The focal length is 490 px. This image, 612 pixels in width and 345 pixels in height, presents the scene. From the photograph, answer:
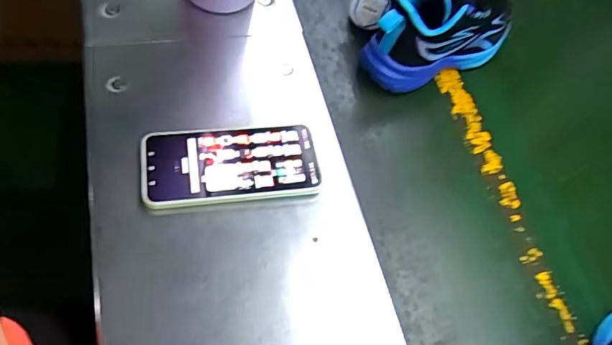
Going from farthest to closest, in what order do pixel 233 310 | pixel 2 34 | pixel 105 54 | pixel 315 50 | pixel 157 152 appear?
pixel 2 34
pixel 315 50
pixel 105 54
pixel 157 152
pixel 233 310

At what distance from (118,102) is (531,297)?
0.45m

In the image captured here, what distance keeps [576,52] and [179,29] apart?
105.7 centimetres

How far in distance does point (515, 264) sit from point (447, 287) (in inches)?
3.35

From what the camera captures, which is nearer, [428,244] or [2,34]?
[428,244]

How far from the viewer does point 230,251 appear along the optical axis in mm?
419

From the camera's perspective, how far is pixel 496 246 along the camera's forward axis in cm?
49.6

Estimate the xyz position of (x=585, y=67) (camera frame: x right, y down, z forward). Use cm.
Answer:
(70.0, -26.1, 122.1)

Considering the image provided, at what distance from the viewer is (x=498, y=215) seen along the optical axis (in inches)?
20.39

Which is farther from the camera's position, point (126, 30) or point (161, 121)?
point (126, 30)

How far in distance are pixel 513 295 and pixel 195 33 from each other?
429 mm

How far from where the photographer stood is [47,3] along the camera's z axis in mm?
1154

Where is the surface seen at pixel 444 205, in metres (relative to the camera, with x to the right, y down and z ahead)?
(0.143, 0.035, 0.507)

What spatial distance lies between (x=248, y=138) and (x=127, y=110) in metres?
0.12

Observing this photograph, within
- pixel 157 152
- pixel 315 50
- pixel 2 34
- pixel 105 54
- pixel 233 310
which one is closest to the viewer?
pixel 233 310

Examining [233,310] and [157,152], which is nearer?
[233,310]

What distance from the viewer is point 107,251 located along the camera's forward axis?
0.41m

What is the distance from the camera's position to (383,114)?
1.834ft

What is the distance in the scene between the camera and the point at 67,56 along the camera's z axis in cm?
133.6

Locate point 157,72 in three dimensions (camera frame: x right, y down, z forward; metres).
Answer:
(-0.155, -0.104, 0.509)

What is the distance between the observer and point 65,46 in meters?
1.28

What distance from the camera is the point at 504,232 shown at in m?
0.51

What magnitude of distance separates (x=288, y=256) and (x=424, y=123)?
243 millimetres
